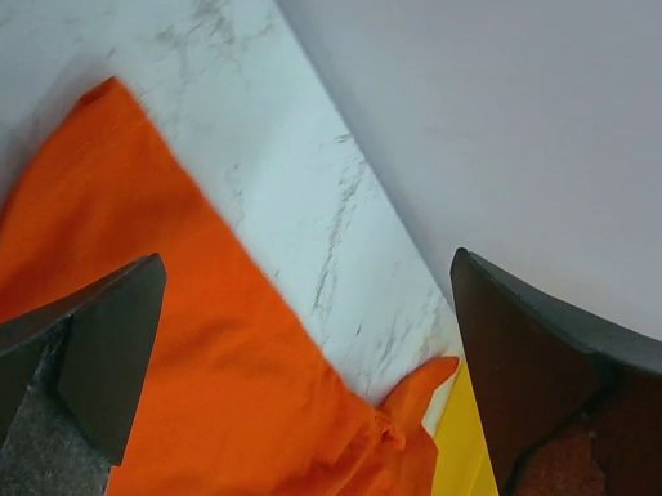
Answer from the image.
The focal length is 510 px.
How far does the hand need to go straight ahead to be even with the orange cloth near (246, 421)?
5 mm
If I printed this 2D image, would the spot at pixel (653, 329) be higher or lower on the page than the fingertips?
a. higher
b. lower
b
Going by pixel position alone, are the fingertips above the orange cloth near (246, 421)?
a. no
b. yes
b
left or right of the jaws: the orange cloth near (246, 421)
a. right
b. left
b
